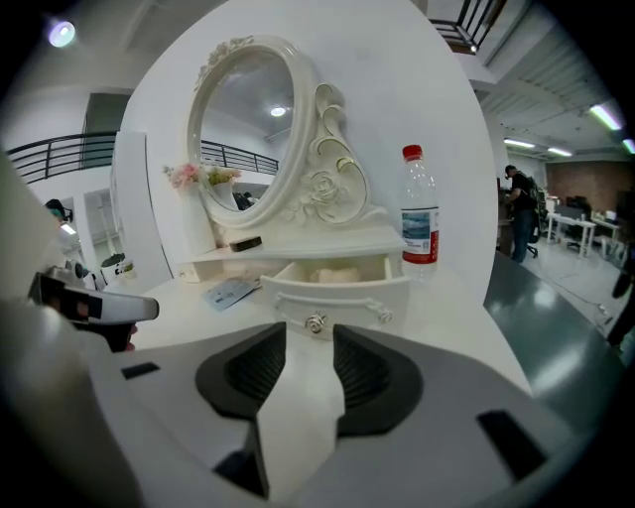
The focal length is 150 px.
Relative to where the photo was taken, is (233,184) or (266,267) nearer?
(266,267)

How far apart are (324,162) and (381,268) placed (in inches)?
9.32

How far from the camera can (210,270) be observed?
1.516ft

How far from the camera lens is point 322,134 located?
0.258 metres

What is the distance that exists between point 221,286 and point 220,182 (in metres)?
0.390

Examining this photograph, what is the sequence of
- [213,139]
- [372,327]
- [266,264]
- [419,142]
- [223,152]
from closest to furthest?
[372,327] → [419,142] → [266,264] → [213,139] → [223,152]

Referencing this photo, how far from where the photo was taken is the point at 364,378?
2.40 inches

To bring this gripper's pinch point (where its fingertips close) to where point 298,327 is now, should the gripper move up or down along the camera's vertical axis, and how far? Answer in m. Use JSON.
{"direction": "down", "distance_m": 0.039}

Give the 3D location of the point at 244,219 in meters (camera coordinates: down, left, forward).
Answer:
(-0.094, 0.188, 0.386)

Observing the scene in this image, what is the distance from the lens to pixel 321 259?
0.225m

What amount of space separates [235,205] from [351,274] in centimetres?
49.6

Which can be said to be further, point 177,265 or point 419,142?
point 177,265

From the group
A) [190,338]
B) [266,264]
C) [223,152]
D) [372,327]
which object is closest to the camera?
[372,327]

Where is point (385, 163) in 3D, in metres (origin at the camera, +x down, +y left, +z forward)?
(-0.181, -0.144, 0.255)

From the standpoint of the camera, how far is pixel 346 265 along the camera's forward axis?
0.215 meters

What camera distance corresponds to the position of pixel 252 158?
4.213 metres

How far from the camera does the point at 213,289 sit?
353 mm

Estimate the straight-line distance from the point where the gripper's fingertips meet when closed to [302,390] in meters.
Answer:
0.073

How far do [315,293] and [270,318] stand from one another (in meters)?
0.122

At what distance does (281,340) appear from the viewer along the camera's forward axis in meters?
0.092

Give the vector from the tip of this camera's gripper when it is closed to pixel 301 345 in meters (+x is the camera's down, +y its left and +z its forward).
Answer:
(0.057, 0.007, 0.056)

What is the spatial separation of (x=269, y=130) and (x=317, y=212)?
5.952m

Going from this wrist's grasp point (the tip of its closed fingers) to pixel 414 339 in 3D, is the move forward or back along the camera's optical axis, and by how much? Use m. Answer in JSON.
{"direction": "forward", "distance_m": 0.026}

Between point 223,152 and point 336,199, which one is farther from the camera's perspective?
point 223,152

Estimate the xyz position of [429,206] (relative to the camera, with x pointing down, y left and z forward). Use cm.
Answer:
(-7.1, -17.6, 18.9)

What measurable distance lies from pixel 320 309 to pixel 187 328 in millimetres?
264

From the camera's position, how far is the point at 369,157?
260 mm
